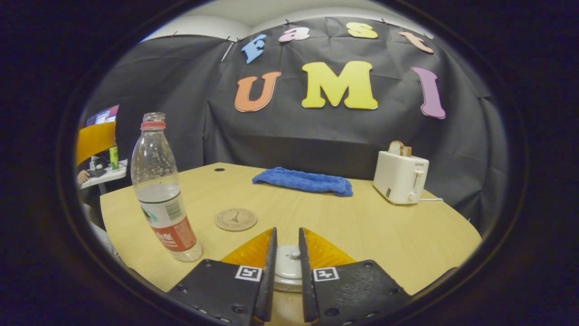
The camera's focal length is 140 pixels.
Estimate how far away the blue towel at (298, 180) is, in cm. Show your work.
Actual size ≈ 36.3 cm
Edge pixels: (259, 174), (351, 188)
Size in pixels = √((351 − 259)² + (188 − 174)²) = 93 px
Depth = focal length × actual size ÷ size in pixels = 140 × 36.3 ÷ 93 = 54.6 cm
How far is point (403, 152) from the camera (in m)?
0.382
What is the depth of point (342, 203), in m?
0.386
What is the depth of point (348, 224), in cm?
27.8
